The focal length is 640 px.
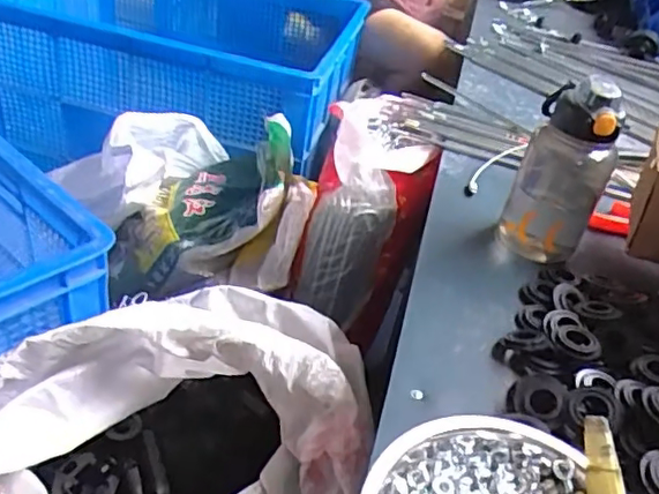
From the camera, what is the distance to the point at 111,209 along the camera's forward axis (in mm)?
1098

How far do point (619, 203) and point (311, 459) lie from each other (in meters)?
0.545

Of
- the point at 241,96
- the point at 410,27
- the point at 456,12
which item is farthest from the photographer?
the point at 456,12

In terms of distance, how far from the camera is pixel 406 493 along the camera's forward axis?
1.366 ft

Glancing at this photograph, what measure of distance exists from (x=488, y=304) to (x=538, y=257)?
0.380 feet

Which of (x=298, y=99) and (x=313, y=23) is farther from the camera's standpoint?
(x=313, y=23)

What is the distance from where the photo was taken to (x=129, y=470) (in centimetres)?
79.7

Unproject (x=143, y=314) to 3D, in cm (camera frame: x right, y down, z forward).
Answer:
(-18.5, 6.7, 64.9)

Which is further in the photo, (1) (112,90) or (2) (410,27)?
(2) (410,27)

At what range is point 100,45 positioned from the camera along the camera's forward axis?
1.246 meters

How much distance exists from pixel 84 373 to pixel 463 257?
16.76 inches

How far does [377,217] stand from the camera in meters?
0.940

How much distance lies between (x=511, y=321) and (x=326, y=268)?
0.402m

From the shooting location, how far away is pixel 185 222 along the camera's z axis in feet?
3.419

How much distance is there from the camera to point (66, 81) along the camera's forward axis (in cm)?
133.0

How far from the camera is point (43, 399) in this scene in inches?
25.40

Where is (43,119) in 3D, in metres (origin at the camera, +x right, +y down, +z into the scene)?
(-0.605, -0.270, 1.378)

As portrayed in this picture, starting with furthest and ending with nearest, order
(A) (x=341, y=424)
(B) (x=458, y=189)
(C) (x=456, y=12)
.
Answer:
(C) (x=456, y=12)
(B) (x=458, y=189)
(A) (x=341, y=424)

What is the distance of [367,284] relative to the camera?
1.012 metres

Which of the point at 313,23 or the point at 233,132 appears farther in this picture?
the point at 313,23

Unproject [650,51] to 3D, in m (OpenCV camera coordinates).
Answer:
(0.686, -0.418, 1.347)

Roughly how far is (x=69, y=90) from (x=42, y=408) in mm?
879

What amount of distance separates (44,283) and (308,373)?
310mm
